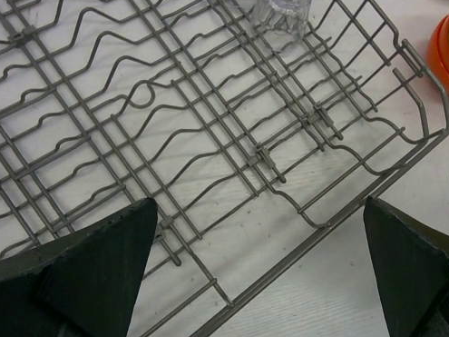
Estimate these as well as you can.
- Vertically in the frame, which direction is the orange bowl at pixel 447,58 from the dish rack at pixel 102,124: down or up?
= up
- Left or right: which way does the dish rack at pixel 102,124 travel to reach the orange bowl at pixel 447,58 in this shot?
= right
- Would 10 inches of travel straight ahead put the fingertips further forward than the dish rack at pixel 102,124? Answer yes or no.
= yes
